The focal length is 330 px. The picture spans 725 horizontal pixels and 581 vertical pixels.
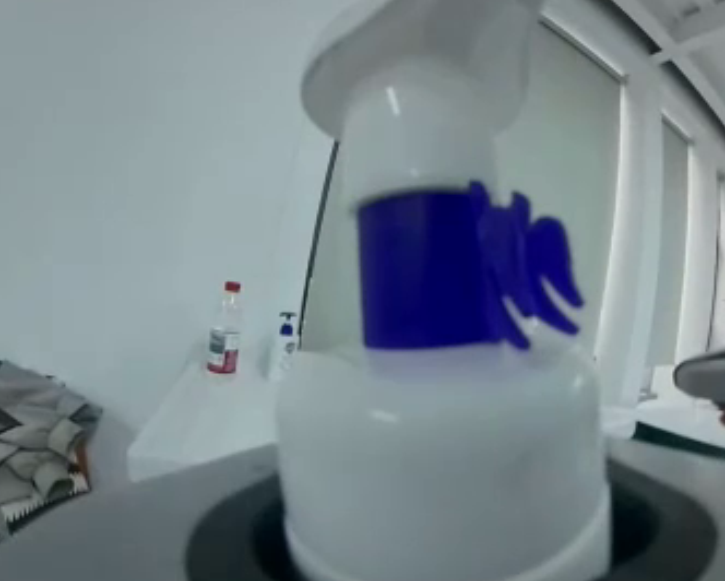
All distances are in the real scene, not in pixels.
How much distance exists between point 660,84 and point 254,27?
2.27m

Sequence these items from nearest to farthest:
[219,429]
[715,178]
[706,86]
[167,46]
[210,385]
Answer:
[219,429]
[210,385]
[167,46]
[706,86]
[715,178]

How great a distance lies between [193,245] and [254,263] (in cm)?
16.2

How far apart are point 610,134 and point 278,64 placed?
1747 mm

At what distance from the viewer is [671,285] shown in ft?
5.37

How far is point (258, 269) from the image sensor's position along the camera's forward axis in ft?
2.87

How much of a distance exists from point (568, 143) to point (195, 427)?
5.825 feet

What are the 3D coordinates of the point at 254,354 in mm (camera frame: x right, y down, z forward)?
(-288, 170, 885)

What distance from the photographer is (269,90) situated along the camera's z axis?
2.735 feet

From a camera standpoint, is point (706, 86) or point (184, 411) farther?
point (706, 86)

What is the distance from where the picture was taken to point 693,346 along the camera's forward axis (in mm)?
1622

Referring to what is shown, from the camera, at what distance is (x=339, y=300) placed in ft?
3.70

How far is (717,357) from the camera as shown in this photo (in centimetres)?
14.4

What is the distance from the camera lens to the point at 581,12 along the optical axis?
109.6cm

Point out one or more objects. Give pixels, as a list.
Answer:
- spray bottle (437, 363)

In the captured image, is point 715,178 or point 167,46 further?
point 715,178

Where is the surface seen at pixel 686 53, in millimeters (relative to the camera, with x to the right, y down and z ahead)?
(1853, -1430, 1055)

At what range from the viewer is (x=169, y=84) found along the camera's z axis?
0.77m
